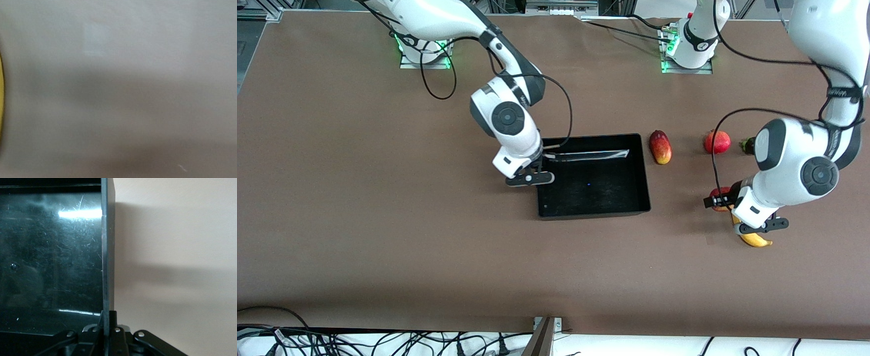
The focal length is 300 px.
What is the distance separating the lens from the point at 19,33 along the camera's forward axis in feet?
0.966

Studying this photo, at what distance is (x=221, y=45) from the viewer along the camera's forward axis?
288mm

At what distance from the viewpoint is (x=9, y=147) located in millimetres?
313

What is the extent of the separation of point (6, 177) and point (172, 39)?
0.225 meters

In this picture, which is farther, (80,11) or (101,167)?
(101,167)

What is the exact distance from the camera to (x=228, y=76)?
0.292m

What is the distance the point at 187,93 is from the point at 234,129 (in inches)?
2.48

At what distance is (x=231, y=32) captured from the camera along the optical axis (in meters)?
0.285

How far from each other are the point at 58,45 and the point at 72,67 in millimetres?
24

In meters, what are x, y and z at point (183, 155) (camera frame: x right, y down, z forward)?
(0.068, 0.070, 0.306)

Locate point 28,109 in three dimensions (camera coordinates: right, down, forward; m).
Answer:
(-0.091, 0.021, 0.306)

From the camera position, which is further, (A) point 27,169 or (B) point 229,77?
(A) point 27,169

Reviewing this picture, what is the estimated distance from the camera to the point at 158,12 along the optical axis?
285mm

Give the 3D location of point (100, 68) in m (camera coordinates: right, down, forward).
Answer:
(-0.017, -0.020, 0.296)

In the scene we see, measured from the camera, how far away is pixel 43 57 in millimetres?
297

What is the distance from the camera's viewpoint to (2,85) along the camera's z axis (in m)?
0.294

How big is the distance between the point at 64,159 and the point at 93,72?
0.319ft

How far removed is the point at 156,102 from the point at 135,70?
0.125 ft

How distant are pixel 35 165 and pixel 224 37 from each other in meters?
0.233

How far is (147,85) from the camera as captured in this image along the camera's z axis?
29.7cm
